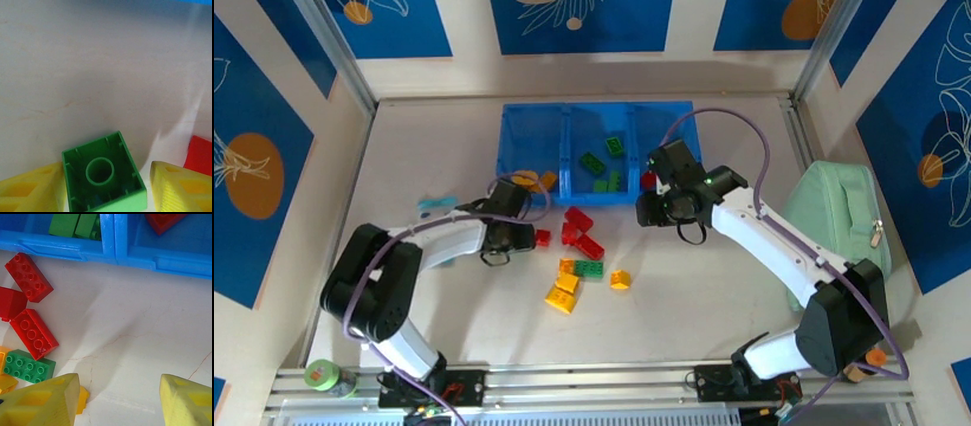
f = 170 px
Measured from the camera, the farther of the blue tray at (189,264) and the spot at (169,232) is the spot at (169,232).
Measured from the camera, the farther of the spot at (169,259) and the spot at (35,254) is the spot at (35,254).
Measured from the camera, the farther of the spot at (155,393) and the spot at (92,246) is the spot at (155,393).
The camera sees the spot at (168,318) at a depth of two hundred twenty-one millimetres.
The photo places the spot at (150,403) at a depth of two hundred twenty-seven millimetres.
